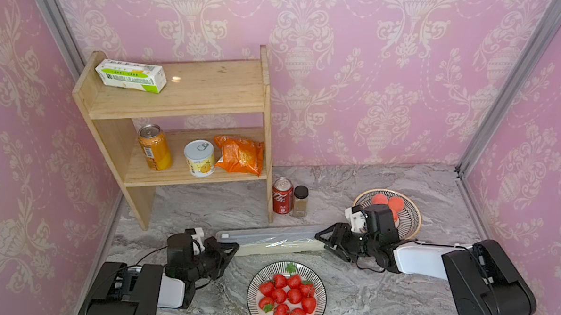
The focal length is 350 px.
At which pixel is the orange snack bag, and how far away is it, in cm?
(238, 156), 90.0 cm
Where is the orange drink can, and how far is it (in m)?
(156, 145), 0.852 m
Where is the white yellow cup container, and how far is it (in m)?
(201, 156), 0.880 m
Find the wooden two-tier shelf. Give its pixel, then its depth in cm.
(111, 117), 74.2 cm
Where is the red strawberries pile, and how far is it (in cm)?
(293, 297), 89.3 cm
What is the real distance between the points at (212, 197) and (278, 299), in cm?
43.6
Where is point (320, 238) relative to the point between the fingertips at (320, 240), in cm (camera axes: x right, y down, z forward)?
-0.5, -1.2, -3.8
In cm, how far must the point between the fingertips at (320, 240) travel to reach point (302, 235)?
5.5
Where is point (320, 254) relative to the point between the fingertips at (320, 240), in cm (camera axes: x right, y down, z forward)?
0.7, 4.6, 4.2
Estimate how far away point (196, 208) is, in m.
1.124
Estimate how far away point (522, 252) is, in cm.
98.2
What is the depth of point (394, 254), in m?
0.735
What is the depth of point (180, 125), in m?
1.131
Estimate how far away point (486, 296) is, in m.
0.518
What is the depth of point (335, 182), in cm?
119.5
